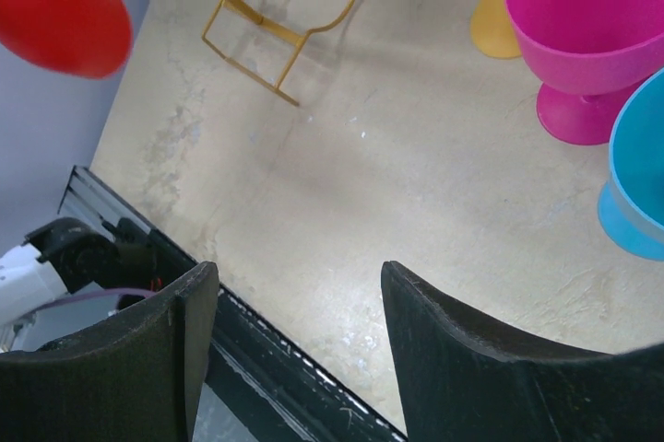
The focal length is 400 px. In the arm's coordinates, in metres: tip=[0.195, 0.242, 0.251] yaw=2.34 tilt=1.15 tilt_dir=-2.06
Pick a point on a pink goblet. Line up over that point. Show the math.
Pink goblet: at (596, 43)
Spot straight below the gripper: (460, 281)
Offset right in the image ≈ 0.108 m
Offset up in the image ≈ 0.142 m
Image right, in the arm's axes = (cos(yaw), sin(yaw)) = (cos(2.34), sin(2.34)) = (-0.696, 0.718)
Image up, in the arm's axes = (-sin(yaw), cos(yaw)) = (-0.718, -0.696)
Move = offset right × image right + offset up × image up = 0.108 × (-0.696, 0.718) + 0.142 × (-0.718, -0.696) = (-0.177, -0.021) m
Target = tip + move = (0.195, 0.242) + (-0.177, -0.021) = (0.018, 0.221) m
Length of the move = √((-0.177)² + (-0.021)²) = 0.178 m
Lined up before the move (within 0.02 m)? 0.178 ≥ 0.02, so no
